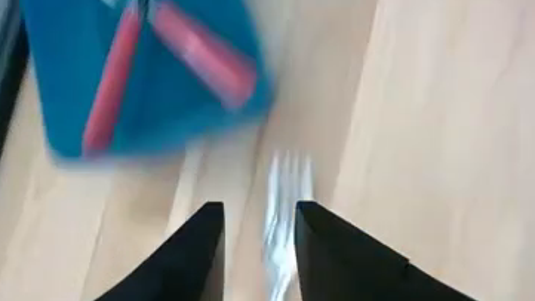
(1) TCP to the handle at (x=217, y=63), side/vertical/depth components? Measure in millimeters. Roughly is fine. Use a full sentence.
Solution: To land the fingertips on the handle at (x=217, y=63), translate the gripper 9mm left, 3mm up and 167mm forward.
